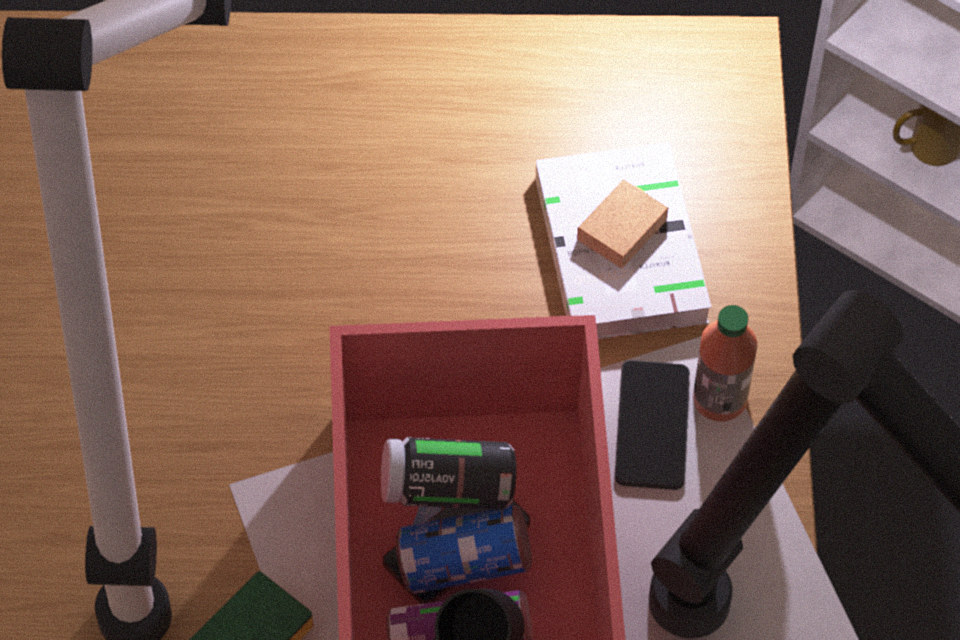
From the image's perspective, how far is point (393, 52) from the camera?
302.6cm

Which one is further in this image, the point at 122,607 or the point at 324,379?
the point at 324,379

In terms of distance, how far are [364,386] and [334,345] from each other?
103mm

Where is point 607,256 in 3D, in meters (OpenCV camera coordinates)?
(0.134, -0.067, 2.835)

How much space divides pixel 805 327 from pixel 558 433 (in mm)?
1166

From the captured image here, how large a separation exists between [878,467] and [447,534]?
1274 millimetres

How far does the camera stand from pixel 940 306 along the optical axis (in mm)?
3863

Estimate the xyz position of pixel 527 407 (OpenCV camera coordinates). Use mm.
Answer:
(49, 90, 2762)

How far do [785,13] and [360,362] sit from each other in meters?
1.685

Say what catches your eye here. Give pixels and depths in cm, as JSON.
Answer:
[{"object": "phone", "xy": [652, 425], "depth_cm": 276.0}, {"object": "can", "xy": [463, 549], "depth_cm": 259.4}]

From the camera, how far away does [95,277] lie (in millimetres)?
2218

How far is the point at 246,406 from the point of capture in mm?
2778

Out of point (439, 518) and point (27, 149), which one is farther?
point (27, 149)

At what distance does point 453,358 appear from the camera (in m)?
2.673

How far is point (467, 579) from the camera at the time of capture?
2610 millimetres

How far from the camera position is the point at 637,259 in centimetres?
284.1

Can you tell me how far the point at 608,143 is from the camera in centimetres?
296.1

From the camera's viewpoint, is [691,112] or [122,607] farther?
[691,112]
